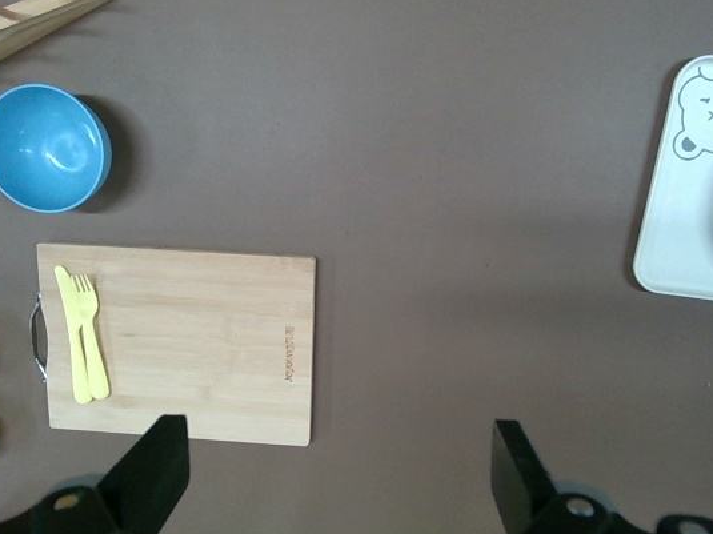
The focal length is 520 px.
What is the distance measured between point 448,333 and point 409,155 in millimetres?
218

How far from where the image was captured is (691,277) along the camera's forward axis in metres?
0.588

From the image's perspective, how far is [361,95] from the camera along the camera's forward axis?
1.882ft

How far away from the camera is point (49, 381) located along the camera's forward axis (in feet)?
2.152

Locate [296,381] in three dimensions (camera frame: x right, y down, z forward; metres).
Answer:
(-0.072, 0.139, 0.636)

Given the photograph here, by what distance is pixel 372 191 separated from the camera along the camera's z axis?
59.5cm

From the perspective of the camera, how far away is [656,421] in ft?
2.068

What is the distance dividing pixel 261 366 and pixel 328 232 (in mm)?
183

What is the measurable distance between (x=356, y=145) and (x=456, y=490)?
0.452m

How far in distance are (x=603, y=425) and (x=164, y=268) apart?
1.866ft

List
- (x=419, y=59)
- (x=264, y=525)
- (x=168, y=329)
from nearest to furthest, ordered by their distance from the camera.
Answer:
(x=419, y=59) → (x=168, y=329) → (x=264, y=525)

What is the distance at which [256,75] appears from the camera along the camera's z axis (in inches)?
22.66

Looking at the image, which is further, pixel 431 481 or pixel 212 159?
pixel 431 481

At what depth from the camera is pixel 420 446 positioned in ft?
2.149

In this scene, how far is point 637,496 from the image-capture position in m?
0.651

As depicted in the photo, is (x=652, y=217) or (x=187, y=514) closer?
(x=652, y=217)

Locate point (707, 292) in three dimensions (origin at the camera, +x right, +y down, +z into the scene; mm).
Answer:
(412, 30, 590)

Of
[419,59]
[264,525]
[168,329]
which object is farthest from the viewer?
[264,525]

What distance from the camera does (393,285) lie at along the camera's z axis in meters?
0.616

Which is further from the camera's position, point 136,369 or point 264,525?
point 264,525

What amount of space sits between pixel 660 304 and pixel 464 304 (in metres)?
0.234

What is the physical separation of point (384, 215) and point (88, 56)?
38.0cm

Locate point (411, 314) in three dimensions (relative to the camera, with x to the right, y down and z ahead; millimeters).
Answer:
(66, 57, 622)
